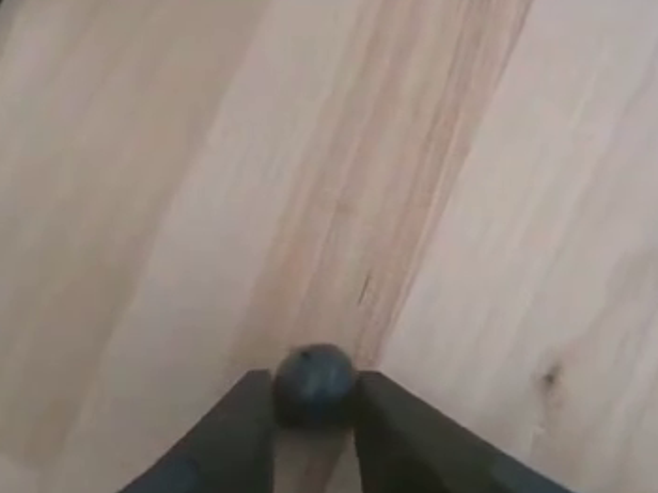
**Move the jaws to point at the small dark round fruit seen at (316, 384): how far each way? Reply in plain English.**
Needs 0.00 meters to the left and 0.01 meters up to point at the small dark round fruit seen at (316, 384).

